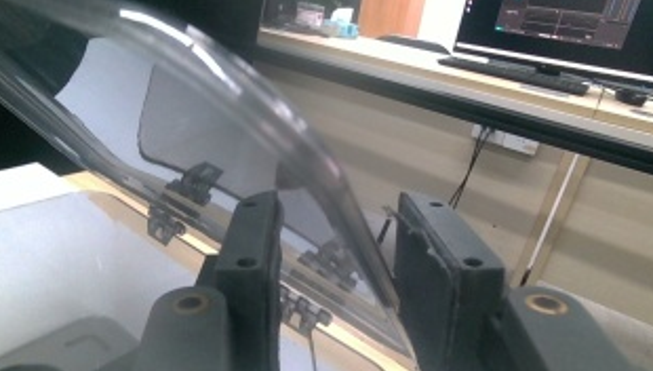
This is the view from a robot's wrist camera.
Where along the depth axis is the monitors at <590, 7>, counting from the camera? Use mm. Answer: 1391 mm
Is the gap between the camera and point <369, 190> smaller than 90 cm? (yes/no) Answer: no
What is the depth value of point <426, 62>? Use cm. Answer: 146.7 cm
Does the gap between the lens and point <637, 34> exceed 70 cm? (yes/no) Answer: yes
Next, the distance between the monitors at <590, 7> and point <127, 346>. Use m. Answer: 1.549 m
